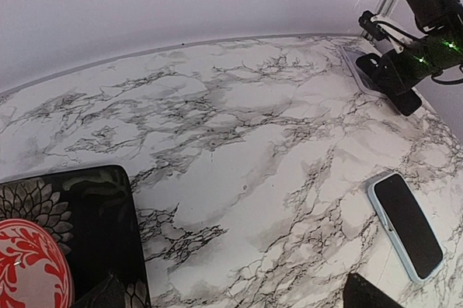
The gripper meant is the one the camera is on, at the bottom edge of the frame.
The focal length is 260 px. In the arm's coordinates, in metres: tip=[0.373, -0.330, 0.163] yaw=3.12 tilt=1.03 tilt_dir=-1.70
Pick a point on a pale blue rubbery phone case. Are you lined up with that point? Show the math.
Pale blue rubbery phone case: pixel (384, 218)
Going straight down, the gripper lands at: (205, 305)
Offset right in the image ≈ 0.219 m
Offset up in the image ≈ 0.088 m
Image right, in the arm's axes = (cos(yaw), sin(yaw)) = (cos(3.12), sin(3.12)) = (-1.000, 0.022)
Image up, in the arm's axes = (-sin(yaw), cos(yaw)) = (-0.022, -1.000)
Move = offset right × image right + offset up × image up = 0.219 × (-1.000, 0.022) + 0.088 × (-0.022, -1.000) = (-0.221, -0.083) m
Goal = tip + move = (0.373, -0.330) + (-0.221, -0.083) = (0.152, -0.413) m
Distance to move = √((-0.221)² + (-0.083)²) = 0.236 m
Lined up (within 0.02 m)? 0.236 ≥ 0.02, so no
